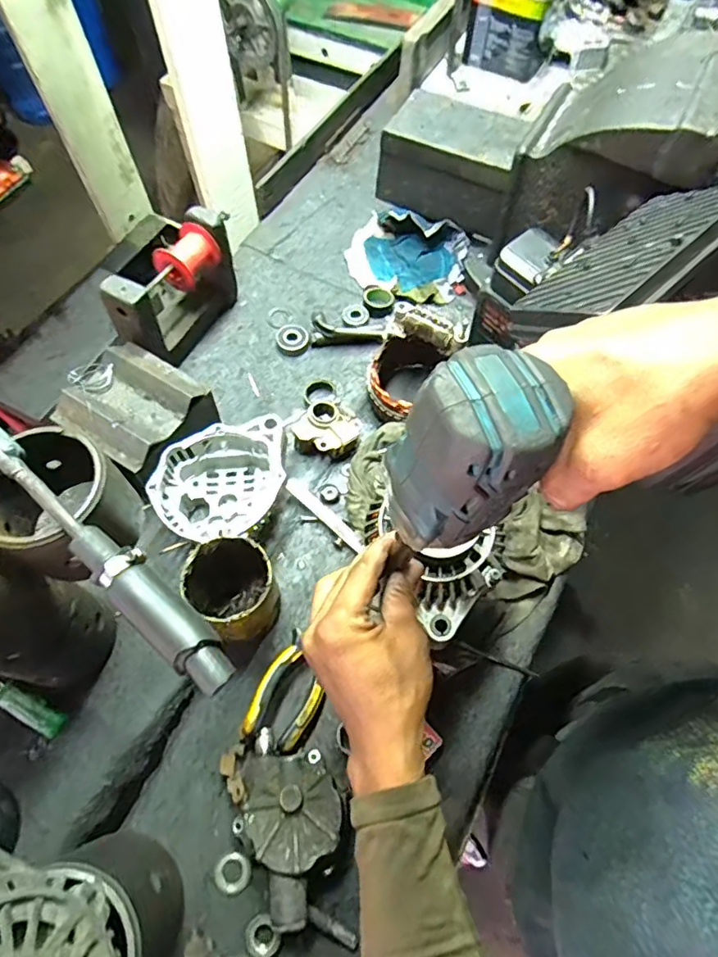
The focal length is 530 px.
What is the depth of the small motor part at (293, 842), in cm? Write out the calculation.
Endpoints: (251, 754), (302, 930)
Actual size ≈ 15.2 cm
Size in the image = √((302 - 251)² + (930 - 754)²) = 183 px
Distance from the camera = focal length · actual size / size in the image = 530 · 15.2 / 183 = 44.0 cm
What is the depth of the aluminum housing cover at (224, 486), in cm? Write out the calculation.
Endpoints: (147, 481), (286, 480)
Actual size ≈ 14.4 cm
Size in the image = √((286 - 147)² + (481 - 480)²) = 139 px
Distance from the camera = focal length · actual size / size in the image = 530 · 14.4 / 139 = 54.9 cm
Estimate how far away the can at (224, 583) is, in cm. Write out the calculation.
Endpoints: (230, 537), (230, 643)
Actual size ≈ 9.8 cm
Size in the image = 643 - 537 = 106 px
Distance from the camera = focal length · actual size / size in the image = 530 · 9.8 / 106 = 49.0 cm
